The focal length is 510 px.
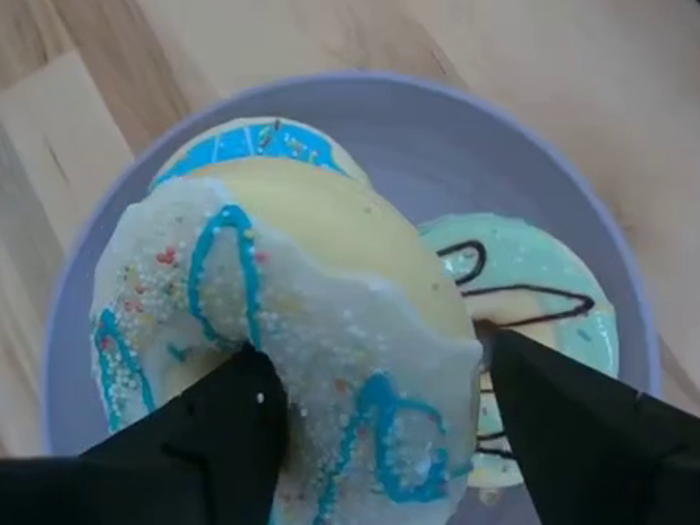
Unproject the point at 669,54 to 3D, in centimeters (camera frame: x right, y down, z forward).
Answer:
(11.9, -7.7, 19.2)

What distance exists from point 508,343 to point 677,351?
108 mm

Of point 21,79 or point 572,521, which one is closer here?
point 572,521

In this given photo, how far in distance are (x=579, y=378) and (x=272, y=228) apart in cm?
5.4

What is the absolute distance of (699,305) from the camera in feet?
0.568

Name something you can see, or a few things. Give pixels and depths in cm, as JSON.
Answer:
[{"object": "blue iced donut", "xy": [250, 141], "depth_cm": 13.7}]

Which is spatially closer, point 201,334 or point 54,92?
point 201,334

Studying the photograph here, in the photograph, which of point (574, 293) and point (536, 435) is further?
point (574, 293)

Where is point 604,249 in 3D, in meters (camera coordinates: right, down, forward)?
(0.077, -0.004, 0.155)

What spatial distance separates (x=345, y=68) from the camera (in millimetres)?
201

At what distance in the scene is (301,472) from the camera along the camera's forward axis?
93 millimetres

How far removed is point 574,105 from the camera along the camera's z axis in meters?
0.191

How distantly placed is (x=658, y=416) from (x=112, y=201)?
0.549 ft

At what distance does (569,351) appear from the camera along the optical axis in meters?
0.140

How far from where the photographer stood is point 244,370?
8.4 centimetres

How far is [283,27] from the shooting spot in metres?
0.208

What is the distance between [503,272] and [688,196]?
0.289 ft

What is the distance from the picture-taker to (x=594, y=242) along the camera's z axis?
0.158 meters
